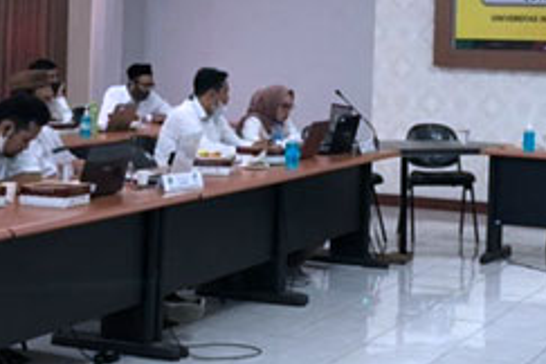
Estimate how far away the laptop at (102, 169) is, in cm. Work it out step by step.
Endpoints: (106, 148), (106, 197)
Actual size ≈ 19.9 cm
Apparent size = 197 - 148 = 49 px
Focal length ≈ 1250 px
Depth = focal length × actual size / apparent size = 1250 × 19.9 / 49 = 507.7 cm
